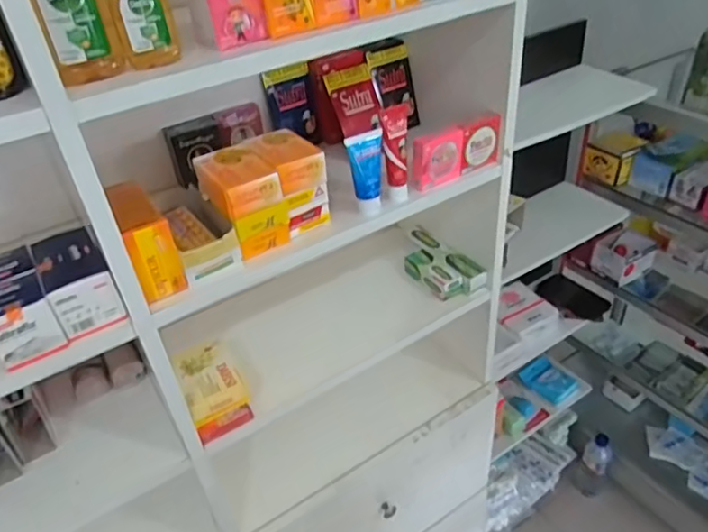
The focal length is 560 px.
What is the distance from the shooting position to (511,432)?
4.173ft

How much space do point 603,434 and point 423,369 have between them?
0.754 metres

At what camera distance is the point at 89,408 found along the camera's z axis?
742 mm

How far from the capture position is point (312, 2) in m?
0.523

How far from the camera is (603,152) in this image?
1.235m

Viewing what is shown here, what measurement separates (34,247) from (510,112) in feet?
1.864

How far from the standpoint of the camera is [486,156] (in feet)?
2.441

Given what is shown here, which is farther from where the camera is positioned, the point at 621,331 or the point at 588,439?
the point at 621,331

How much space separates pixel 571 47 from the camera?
1031 millimetres

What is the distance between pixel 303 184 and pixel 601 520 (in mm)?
1316

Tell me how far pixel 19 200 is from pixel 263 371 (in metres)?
0.411

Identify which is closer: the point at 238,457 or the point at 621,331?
the point at 238,457

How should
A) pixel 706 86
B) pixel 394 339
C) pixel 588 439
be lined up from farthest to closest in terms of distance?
pixel 588 439 → pixel 706 86 → pixel 394 339

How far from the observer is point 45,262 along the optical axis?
0.537 meters

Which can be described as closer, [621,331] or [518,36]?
[518,36]

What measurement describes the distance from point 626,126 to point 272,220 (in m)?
1.011

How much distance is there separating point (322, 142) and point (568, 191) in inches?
26.10

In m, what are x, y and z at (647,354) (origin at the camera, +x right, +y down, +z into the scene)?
(0.873, 0.264, 1.669)

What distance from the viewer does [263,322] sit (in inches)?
34.69

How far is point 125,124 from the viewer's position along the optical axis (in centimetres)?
70.8

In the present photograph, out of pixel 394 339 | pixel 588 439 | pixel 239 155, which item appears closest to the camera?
pixel 239 155

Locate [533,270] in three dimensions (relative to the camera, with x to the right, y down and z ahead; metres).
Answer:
(0.443, 0.012, 1.384)

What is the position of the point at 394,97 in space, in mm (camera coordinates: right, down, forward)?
(60, -252, 841)
